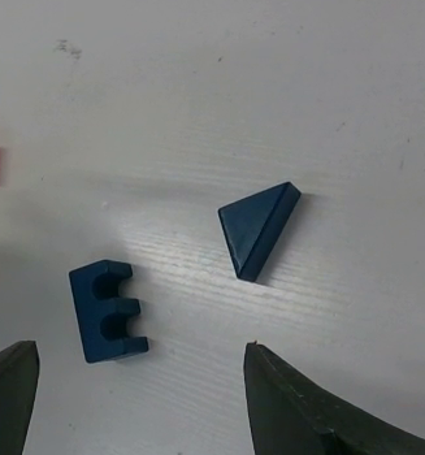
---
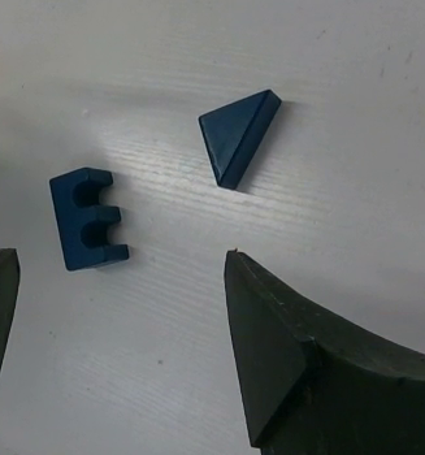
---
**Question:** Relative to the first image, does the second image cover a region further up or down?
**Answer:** down

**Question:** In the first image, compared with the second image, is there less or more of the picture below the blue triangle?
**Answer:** less

